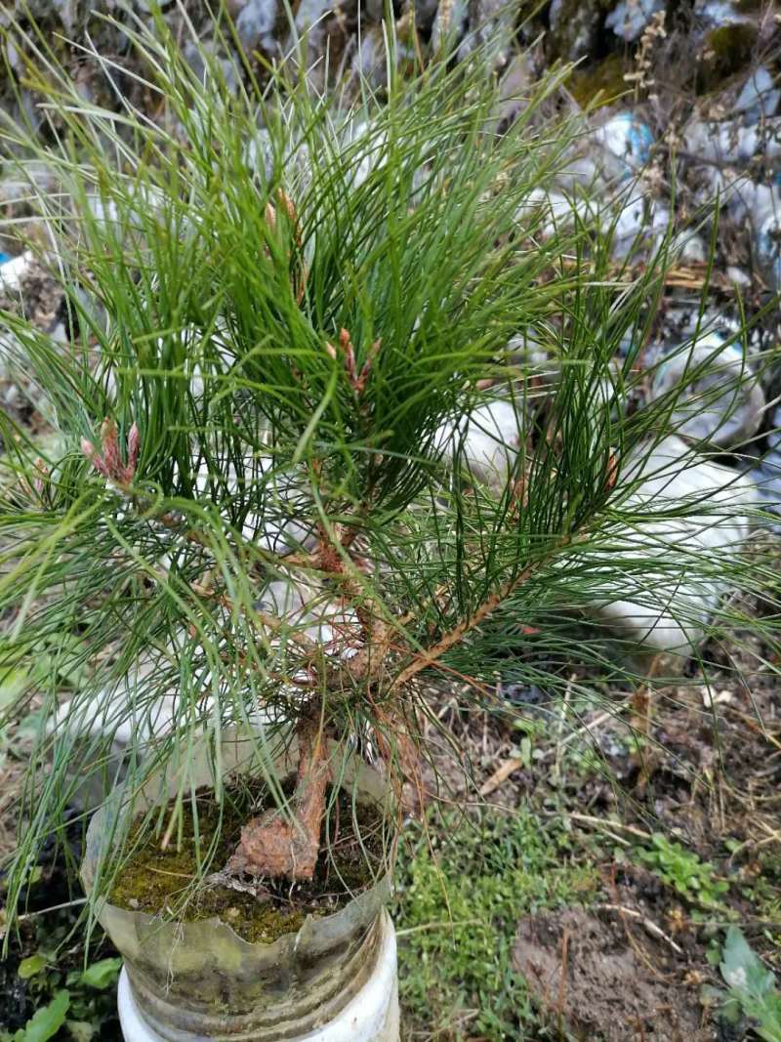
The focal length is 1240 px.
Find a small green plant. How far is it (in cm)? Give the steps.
Pixel: (684, 871)
Edge pixels: (643, 848), (721, 901)
Size in pixels = sqrt((721 - 643)^2 + (901 - 848)^2) = 94 px
Real size ≈ 7.4 cm
Depth = focal length * real size / size in pixels = 1240 * 7.4 / 94 = 97.6 cm
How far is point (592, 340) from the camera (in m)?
0.477
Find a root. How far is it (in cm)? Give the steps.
Pixel: (296, 830)
Edge pixels: (265, 874), (318, 729)
Size in pixels = sqrt((318 - 265)^2 + (874 - 729)^2) = 154 px
Real size ≈ 7.5 cm
Depth = focal length * real size / size in pixels = 1240 * 7.5 / 154 = 60.4 cm
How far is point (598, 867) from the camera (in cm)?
98.7
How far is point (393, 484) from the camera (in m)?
0.519
